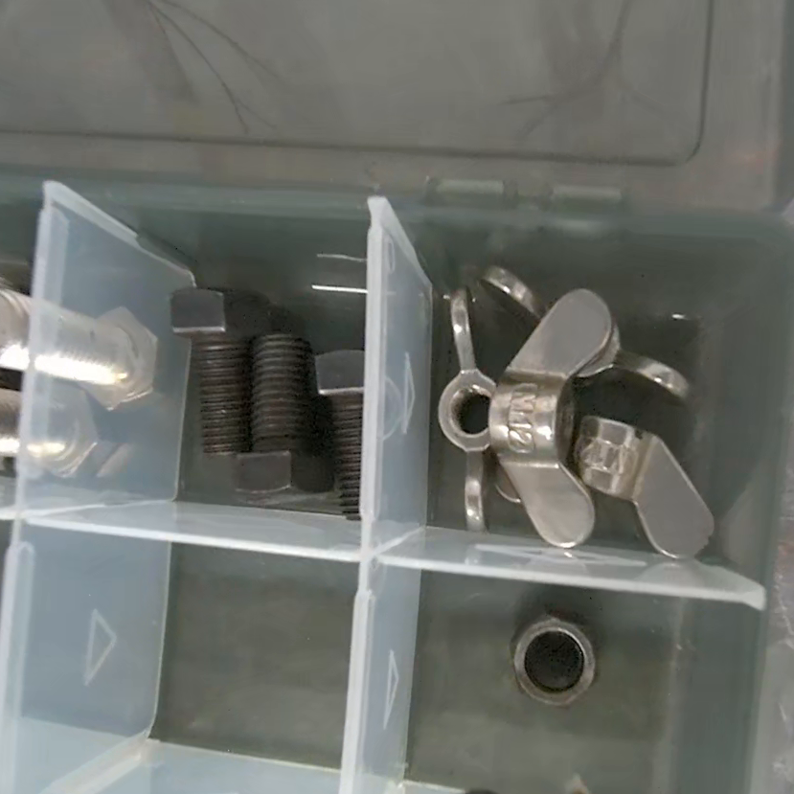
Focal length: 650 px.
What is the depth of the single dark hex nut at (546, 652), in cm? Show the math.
True span ≈ 2.0 cm
Endpoints: (526, 625), (578, 694)
Span in pixels = √((578 - 526)² + (694 - 625)²) = 86 px
Distance = focal length · true span / span in pixels = 650 · 2.0 / 86 = 15.1 cm
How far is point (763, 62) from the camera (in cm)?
16.9
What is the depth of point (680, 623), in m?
0.168
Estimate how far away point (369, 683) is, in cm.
12.4
